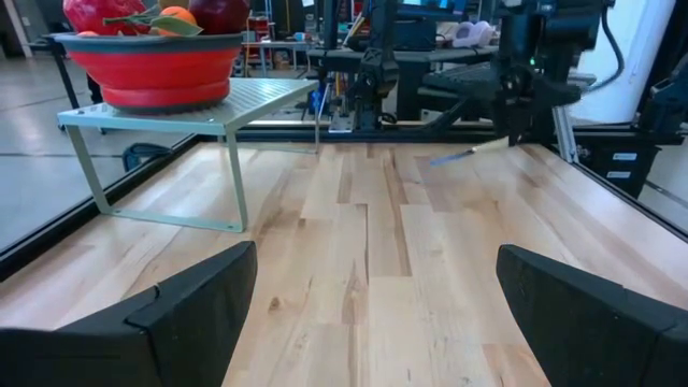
gripper move toward the red bowl at (161, 74) (millimetres; use signs: + is right and down and forward) ... [-222, -52, 319]
